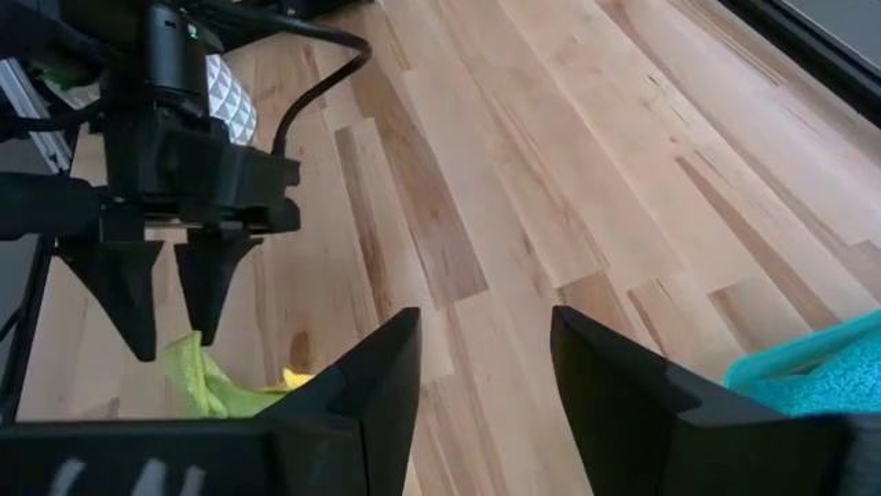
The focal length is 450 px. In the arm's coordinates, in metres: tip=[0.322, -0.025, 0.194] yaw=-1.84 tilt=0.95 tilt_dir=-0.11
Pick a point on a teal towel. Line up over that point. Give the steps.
Teal towel: pixel (840, 387)
Where the gripper would land: (536, 453)
Offset right in the picture: about 0.163 m
Offset up in the picture: about 0.022 m
Picture right, in the arm's axes = (cos(yaw), sin(yaw)) = (cos(-1.84), sin(-1.84)) = (-0.266, -0.964)
Picture up, in the arm's axes = (-sin(yaw), cos(yaw)) = (0.964, -0.266)
Move = offset right * picture right + offset up * picture up = 0.163 * (-0.266, -0.964) + 0.022 * (0.964, -0.266) = (-0.022, -0.163) m
Goal = tip + move = (0.322, -0.025) + (-0.022, -0.163) = (0.300, -0.188) m
Length of the move = sqrt((-0.022)^2 + (-0.163)^2) = 0.164 m
Lined up to begin with (within 0.02 m)? 0.164 >= 0.02, so no
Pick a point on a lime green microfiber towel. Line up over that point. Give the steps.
Lime green microfiber towel: pixel (222, 400)
Where the gripper would land: (536, 453)
Offset right in the picture: about -0.207 m
Offset up in the picture: about 0.034 m
Picture right, in the arm's axes = (cos(yaw), sin(yaw)) = (cos(-1.84), sin(-1.84)) = (-0.266, -0.964)
Picture up, in the arm's axes = (-sin(yaw), cos(yaw)) = (0.964, -0.266)
Move = offset right * picture right + offset up * picture up = -0.207 * (-0.266, -0.964) + 0.034 * (0.964, -0.266) = (0.088, 0.191) m
Goal = tip + move = (0.322, -0.025) + (0.088, 0.191) = (0.410, 0.166) m
Length of the move = sqrt(0.088^2 + 0.191^2) = 0.210 m
Lined up to begin with (within 0.02 m)? 0.210 >= 0.02, so no
